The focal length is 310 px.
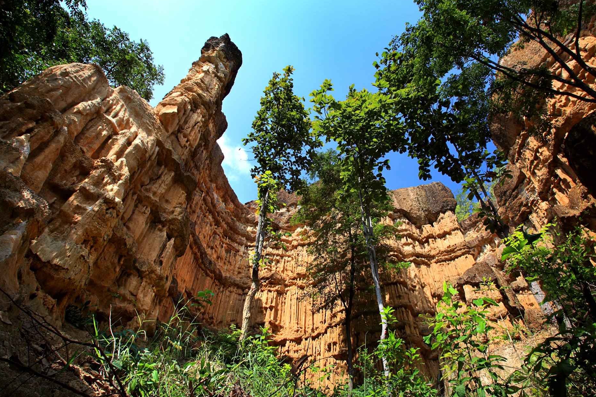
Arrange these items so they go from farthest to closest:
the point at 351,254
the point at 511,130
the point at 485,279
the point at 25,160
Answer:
the point at 351,254 → the point at 511,130 → the point at 25,160 → the point at 485,279

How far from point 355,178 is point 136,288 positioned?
6.76m

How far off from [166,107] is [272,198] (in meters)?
5.49

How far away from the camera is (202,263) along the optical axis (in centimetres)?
1540

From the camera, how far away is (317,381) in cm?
1214

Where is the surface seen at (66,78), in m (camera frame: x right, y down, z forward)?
(-5.37, -2.79, 7.26)

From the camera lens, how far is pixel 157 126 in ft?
33.7

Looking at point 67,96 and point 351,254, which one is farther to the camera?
point 351,254

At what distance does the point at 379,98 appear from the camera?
21.6 ft

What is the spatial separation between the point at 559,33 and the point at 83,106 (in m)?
11.0

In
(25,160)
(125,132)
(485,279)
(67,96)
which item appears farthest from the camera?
(125,132)

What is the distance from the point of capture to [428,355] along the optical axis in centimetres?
1382

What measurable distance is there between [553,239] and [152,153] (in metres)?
11.1

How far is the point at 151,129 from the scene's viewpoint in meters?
9.78

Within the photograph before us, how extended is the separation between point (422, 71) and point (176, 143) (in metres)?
8.73

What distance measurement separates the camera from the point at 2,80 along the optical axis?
8632 mm

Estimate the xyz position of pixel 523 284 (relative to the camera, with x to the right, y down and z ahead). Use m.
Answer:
(9.97, 3.78, 13.21)

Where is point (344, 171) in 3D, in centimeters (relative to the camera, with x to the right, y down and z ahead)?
(112, -66, 733)

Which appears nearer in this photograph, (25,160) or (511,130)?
(25,160)

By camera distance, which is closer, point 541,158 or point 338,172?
point 541,158

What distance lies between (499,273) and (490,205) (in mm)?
13393

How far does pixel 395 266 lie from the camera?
11155 mm

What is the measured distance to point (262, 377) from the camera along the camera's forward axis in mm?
3965
